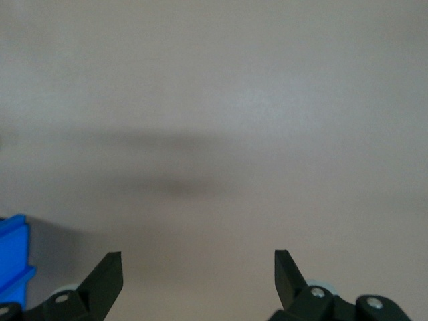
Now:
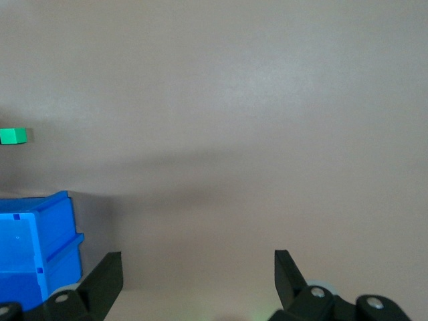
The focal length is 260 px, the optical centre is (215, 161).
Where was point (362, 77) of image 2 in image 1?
[386, 152]
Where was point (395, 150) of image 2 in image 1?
[407, 237]
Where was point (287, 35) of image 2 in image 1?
[314, 91]
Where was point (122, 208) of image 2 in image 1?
[87, 246]
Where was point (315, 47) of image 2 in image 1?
[341, 110]
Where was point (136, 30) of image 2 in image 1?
[141, 49]
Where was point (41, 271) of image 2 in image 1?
out of view
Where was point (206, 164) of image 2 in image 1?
[195, 216]
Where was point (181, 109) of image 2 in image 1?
[177, 148]
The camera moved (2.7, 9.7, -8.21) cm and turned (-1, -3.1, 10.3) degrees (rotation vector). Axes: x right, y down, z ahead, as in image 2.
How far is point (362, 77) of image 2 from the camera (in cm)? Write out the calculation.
Match in image 1: (386, 152)
Lens distortion: small
Corrected for the turn = (386, 152) rotated by (1, 3.1, -10.3) degrees = (402, 114)
Shift in x = 402 - 362 = 40 px
Pixels from centre = 402 - 215 = 187 px
Depth = (focal length * move right - pixels from centre * move ahead) / shift = (260 * 2.7 - 187 * (-8.21)) / 40 = (702 - (-1535.27)) / 40 = 2237.27 / 40 = 55.9 cm
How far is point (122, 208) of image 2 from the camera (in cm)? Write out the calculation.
Match in image 1: (87, 246)
Lens distortion: small
Corrected for the turn = (87, 246) rotated by (1, 3.1, -10.3) degrees = (121, 259)
Shift in y = 259 - 208 = 51 px
Pixels from centre = 259 - 161 = 98 px
Depth = (focal length * move down - pixels from centre * move ahead) / shift = (260 * 9.7 - 98 * (-8.21)) / 51 = (2522 - (-804.58)) / 51 = 3326.58 / 51 = 65.2 cm
